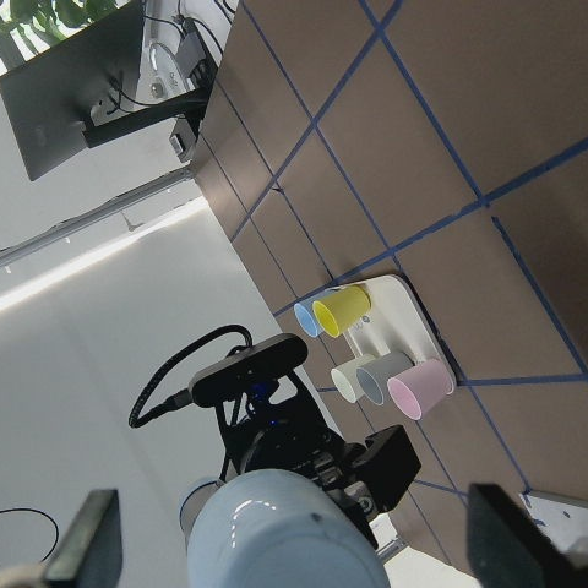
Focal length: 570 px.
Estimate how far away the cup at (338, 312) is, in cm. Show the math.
Physical size ≈ 10.1 cm
Edges: (318, 322), (367, 298)
Size in the image = √((367 - 318)² + (322 - 298)²) = 55 px
Distance from the camera = focal length · physical size / size in the image = 570 · 10.1 / 55 = 104.7 cm
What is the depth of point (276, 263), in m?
1.357
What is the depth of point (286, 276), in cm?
134.2
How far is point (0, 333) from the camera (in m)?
2.572
